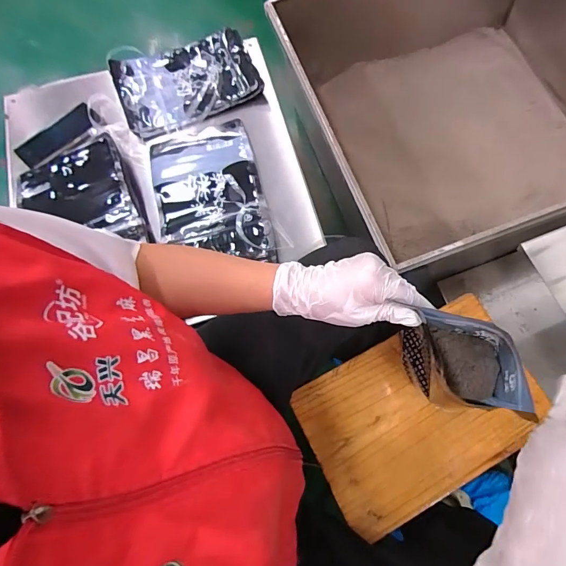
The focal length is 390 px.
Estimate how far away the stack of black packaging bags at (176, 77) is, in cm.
75.3
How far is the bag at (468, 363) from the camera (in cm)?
37.2
